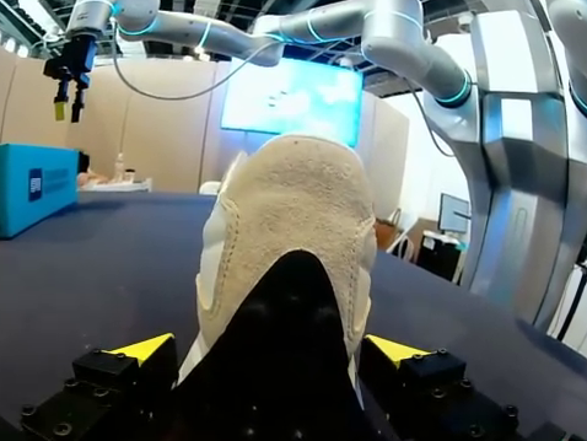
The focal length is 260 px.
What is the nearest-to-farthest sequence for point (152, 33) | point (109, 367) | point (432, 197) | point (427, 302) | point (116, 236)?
point (109, 367)
point (427, 302)
point (116, 236)
point (152, 33)
point (432, 197)

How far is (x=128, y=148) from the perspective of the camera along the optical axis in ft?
6.44

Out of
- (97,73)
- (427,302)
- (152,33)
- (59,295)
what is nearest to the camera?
(59,295)

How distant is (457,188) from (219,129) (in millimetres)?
2538

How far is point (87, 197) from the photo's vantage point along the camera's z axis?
594mm

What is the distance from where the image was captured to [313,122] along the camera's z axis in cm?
189.3

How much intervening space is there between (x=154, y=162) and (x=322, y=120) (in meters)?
1.49

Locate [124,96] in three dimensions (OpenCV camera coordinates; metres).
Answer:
(-1.526, -1.202, 1.844)

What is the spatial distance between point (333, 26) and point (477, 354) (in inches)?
25.01

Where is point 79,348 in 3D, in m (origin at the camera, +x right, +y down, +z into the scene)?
(-0.127, 0.074, 0.101)

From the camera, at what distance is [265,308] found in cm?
6.5

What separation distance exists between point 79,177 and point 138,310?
167.0cm

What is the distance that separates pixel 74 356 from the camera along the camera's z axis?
0.304ft

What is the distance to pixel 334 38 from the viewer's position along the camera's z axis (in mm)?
517

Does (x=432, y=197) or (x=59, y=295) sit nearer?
(x=59, y=295)

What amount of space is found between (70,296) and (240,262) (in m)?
0.19

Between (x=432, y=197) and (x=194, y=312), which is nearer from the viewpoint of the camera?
(x=194, y=312)

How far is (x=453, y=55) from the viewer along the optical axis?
0.46m

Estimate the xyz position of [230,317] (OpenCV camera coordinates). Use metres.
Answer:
(-0.018, 0.028, 0.069)

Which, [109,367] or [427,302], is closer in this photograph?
[109,367]

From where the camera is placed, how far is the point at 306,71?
182.0 centimetres

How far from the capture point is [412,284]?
313 mm

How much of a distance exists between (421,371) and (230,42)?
0.77 meters
